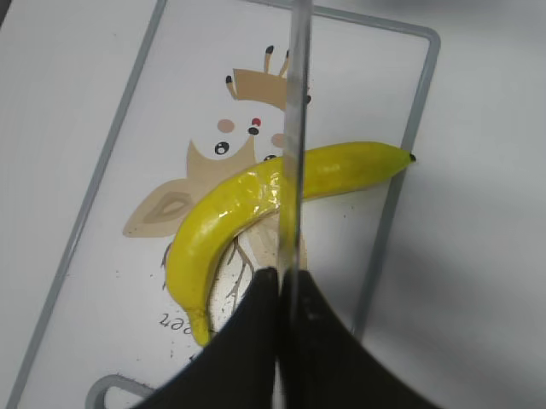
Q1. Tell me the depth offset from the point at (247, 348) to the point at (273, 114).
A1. About 23.3 cm further away.

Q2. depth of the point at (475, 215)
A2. Close to 28.4 cm.

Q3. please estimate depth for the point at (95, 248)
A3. Estimated at 32.5 cm.

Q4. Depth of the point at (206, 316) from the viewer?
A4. Close to 29.2 cm.

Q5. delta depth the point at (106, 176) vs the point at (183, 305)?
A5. About 5.3 cm further away.

